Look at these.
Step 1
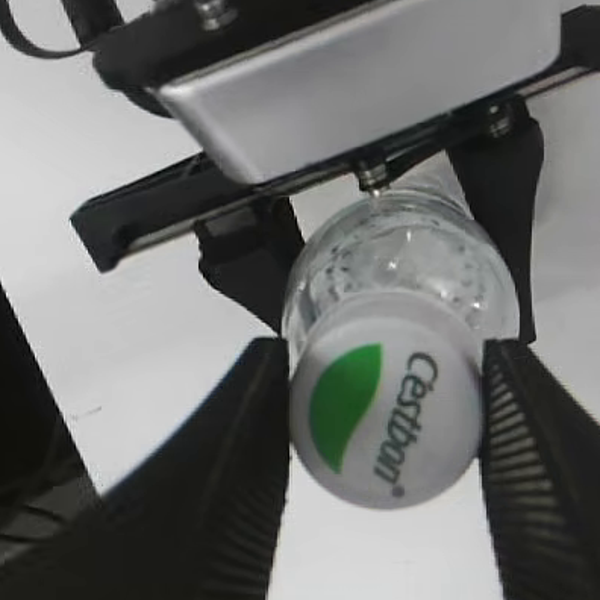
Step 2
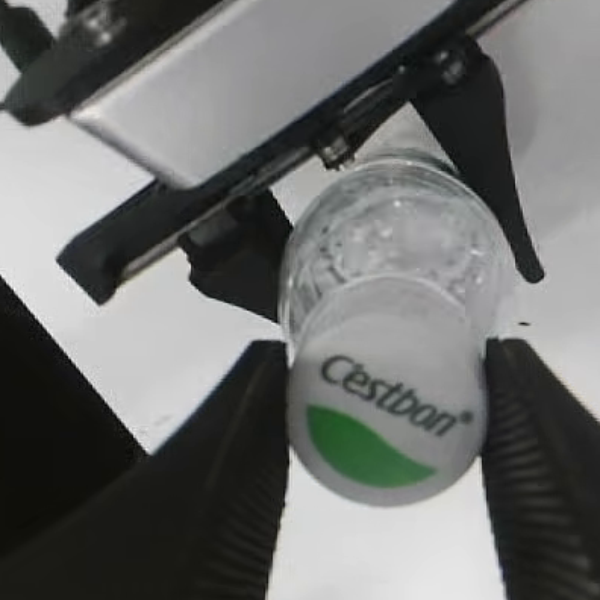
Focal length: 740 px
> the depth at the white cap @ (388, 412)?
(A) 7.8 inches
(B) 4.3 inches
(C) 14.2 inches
(B)
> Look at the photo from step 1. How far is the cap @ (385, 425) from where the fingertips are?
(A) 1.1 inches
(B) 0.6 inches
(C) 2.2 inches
(B)
